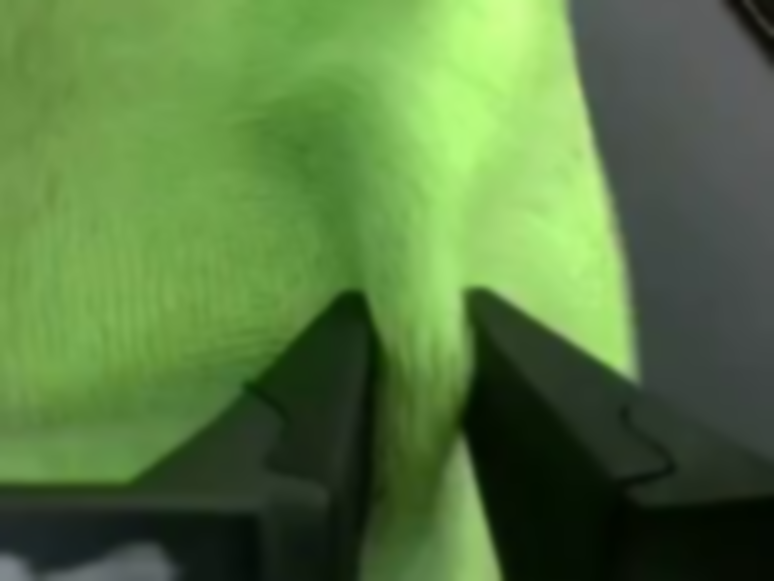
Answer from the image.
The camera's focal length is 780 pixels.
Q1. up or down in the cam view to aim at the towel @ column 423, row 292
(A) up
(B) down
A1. A

